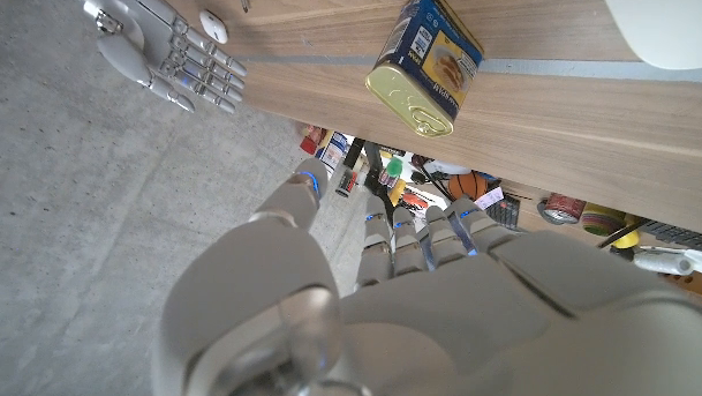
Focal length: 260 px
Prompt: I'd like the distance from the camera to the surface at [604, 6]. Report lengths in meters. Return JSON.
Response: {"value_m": 0.192}

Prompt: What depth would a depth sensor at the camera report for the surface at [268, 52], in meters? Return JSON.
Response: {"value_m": 0.521}

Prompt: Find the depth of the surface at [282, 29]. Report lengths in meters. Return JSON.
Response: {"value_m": 0.423}

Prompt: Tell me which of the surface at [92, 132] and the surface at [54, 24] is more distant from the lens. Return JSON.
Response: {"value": "surface at [92, 132]"}

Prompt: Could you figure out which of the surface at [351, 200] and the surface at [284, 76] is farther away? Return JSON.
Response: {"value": "surface at [351, 200]"}

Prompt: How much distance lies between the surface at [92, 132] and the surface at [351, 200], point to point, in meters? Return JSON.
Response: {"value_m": 1.317}

